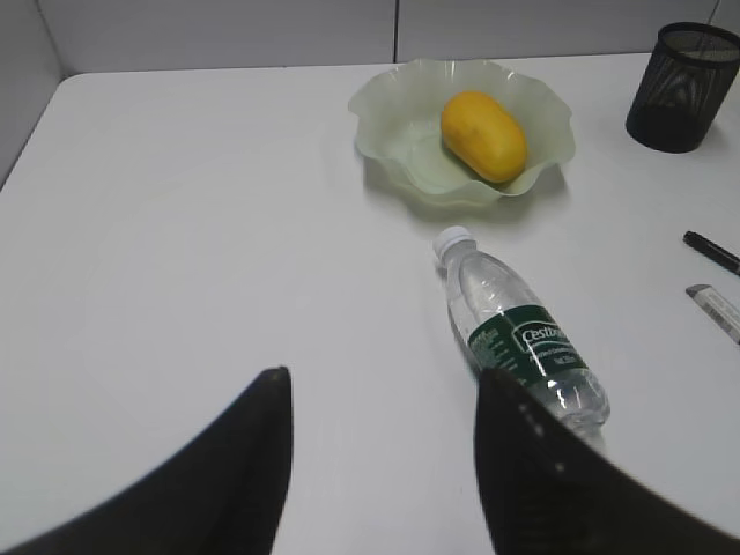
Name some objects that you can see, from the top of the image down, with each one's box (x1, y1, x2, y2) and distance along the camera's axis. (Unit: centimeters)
- black mesh pen holder: [626, 23, 740, 153]; 52.0 cm
- pale green bowl: [349, 60, 575, 205]; 58.5 cm
- yellow fruit: [441, 90, 527, 183]; 52.3 cm
- clear plastic water bottle: [434, 227, 610, 436]; 37.6 cm
- black pen: [683, 231, 740, 276]; 46.9 cm

